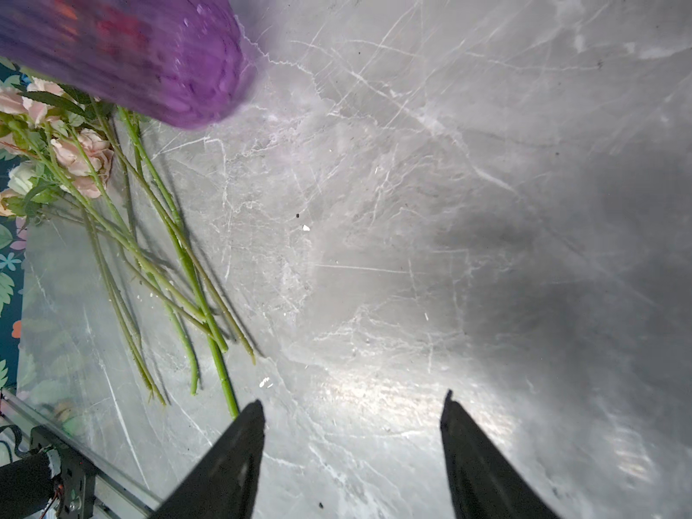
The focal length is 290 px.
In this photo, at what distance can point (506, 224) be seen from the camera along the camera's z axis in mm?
143

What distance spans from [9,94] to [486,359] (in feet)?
1.91

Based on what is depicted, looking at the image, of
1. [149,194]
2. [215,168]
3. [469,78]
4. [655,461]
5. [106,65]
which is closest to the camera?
[655,461]

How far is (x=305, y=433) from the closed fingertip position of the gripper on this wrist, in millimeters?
126

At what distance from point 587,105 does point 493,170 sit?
0.146ft

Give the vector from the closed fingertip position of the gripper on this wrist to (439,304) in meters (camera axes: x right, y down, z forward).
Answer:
(0.051, -0.025, 0.063)

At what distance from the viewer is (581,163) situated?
12.8 cm

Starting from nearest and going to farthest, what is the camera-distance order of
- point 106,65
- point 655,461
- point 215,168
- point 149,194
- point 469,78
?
point 655,461
point 469,78
point 106,65
point 215,168
point 149,194

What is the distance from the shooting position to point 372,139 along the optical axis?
0.18 metres

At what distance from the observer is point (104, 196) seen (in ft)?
1.13

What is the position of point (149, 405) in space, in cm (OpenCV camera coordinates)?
(-20.1, 13.9, 30.4)

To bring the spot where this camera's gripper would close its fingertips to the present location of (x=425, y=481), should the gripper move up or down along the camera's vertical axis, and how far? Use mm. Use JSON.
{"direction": "down", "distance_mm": 64}

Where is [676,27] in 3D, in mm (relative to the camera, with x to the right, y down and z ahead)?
(134, -89, 113)

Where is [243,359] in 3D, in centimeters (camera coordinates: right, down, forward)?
(-8.1, 7.5, 23.5)

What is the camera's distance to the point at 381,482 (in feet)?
0.56

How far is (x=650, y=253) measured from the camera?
116 millimetres

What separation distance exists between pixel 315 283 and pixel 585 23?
0.19 metres

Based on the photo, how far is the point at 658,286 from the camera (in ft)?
0.38

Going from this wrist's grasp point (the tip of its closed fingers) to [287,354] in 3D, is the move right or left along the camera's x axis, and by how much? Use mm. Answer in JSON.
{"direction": "left", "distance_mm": 41}

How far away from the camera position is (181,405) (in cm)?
27.5

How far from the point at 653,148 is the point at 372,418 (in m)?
0.18

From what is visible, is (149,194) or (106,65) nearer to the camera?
(106,65)

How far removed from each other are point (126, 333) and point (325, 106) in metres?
0.31

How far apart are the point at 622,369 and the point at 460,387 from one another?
6.6 cm

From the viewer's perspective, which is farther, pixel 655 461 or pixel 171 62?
pixel 171 62

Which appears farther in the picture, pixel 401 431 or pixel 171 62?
pixel 171 62

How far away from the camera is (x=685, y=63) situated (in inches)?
4.40
